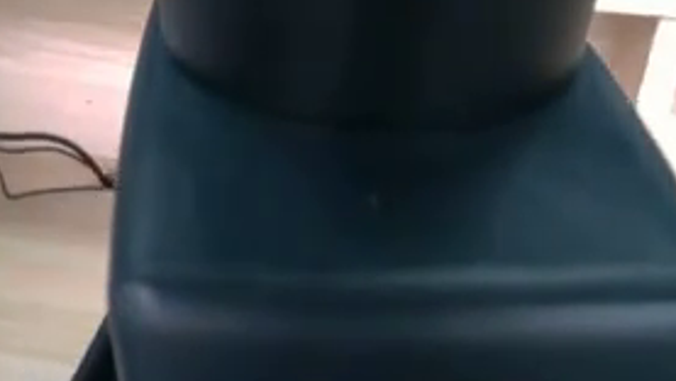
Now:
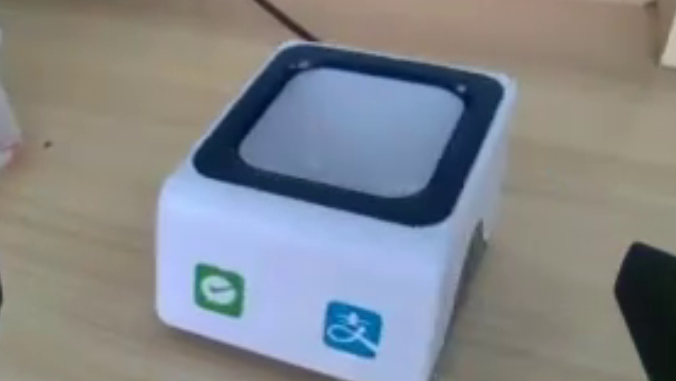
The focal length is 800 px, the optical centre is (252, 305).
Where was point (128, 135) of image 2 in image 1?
out of view
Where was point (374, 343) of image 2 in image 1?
out of view
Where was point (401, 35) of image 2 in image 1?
hidden
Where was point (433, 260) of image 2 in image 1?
out of view
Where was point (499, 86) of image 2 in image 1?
hidden
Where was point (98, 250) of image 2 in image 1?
out of view
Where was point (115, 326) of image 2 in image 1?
out of view
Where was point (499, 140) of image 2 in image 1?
out of view
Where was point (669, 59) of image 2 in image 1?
hidden
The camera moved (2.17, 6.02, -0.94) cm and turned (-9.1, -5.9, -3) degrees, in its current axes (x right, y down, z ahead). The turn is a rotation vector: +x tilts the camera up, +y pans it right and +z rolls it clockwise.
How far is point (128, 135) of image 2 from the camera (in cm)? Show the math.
In image 1: out of view, so can't triangulate
Depth ~ 40.6 cm
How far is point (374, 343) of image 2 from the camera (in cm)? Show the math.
In image 1: out of view, so can't triangulate
Depth ~ 24.9 cm
